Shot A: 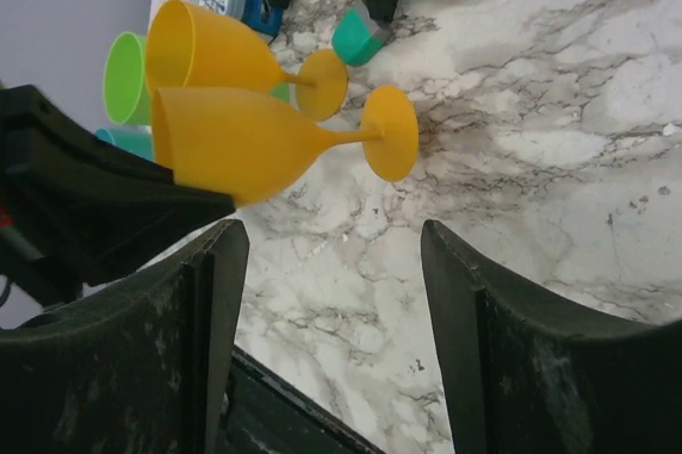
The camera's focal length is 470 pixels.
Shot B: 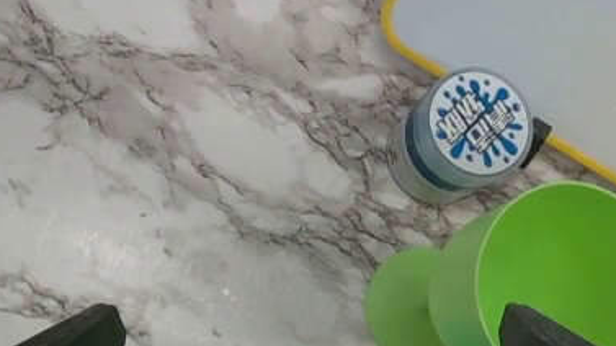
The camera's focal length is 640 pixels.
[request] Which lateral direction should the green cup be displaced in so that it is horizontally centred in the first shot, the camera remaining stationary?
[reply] right
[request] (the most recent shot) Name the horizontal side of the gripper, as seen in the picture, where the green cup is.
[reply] right
